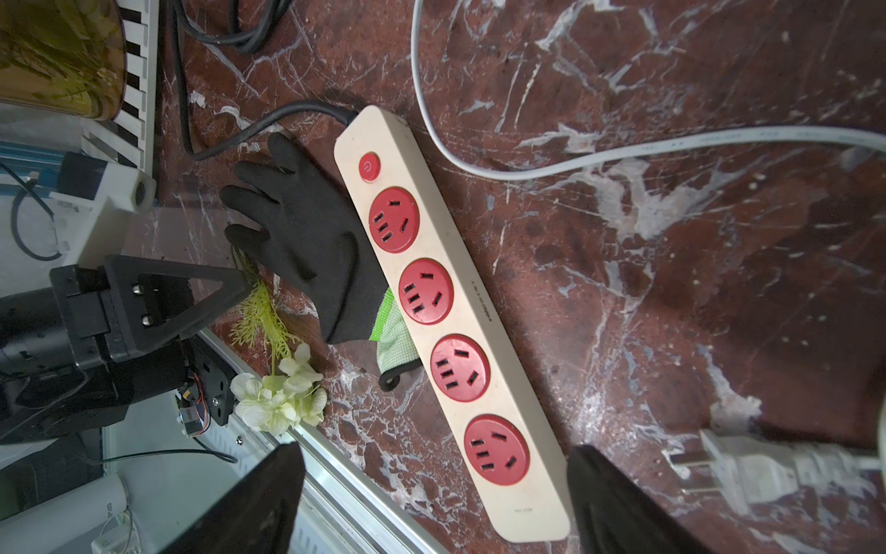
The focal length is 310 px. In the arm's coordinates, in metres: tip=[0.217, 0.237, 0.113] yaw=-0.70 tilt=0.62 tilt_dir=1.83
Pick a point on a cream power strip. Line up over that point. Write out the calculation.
Cream power strip: pixel (512, 453)
Going straight down, the gripper lands at: (525, 350)
Error right in the image ≈ 0.003 m
Error up in the image ≈ -0.042 m
Image right, in the arm's axes = (cos(yaw), sin(yaw)) = (cos(-0.70), sin(-0.70)) = (0.765, -0.644)
Image up, in the arm's axes = (-sin(yaw), cos(yaw)) = (0.644, 0.765)
Move = error right × image right + error up × image up = 0.003 × (0.765, -0.644) + (-0.042) × (0.644, 0.765) = (-0.025, -0.034) m
New position = tip + move = (0.217, 0.237) + (-0.025, -0.034) = (0.192, 0.203) m
Length of the move = √((-0.025)² + (-0.034)²) = 0.042 m
Lined up already (within 0.02 m)? 0.042 ≥ 0.02, so no
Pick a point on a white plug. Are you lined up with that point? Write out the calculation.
White plug: pixel (758, 470)
Going straight down, the gripper lands at: (525, 350)
Error right in the image ≈ 0.100 m
Error up in the image ≈ -0.026 m
Image right, in the arm's axes = (cos(yaw), sin(yaw)) = (cos(-0.70), sin(-0.70)) = (0.765, -0.644)
Image up, in the arm's axes = (-sin(yaw), cos(yaw)) = (0.644, 0.765)
Move = error right × image right + error up × image up = 0.100 × (0.765, -0.644) + (-0.026) × (0.644, 0.765) = (0.060, -0.084) m
New position = tip + move = (0.217, 0.237) + (0.060, -0.084) = (0.277, 0.153) m
Length of the move = √(0.060² + (-0.084)²) = 0.103 m
Lined up (within 0.02 m)? 0.103 ≥ 0.02, so no
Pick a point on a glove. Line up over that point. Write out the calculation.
Glove: pixel (312, 245)
Going straight down, the gripper lands at: (525, 350)
Error right in the image ≈ -0.168 m
Error up in the image ≈ 0.056 m
Image right, in the arm's axes = (cos(yaw), sin(yaw)) = (cos(-0.70), sin(-0.70)) = (0.765, -0.644)
Image up, in the arm's axes = (-sin(yaw), cos(yaw)) = (0.644, 0.765)
Move = error right × image right + error up × image up = -0.168 × (0.765, -0.644) + 0.056 × (0.644, 0.765) = (-0.092, 0.151) m
New position = tip + move = (0.217, 0.237) + (-0.092, 0.151) = (0.125, 0.388) m
Length of the move = √((-0.092)² + 0.151²) = 0.177 m
Lined up already (within 0.02 m)? 0.177 ≥ 0.02, so no
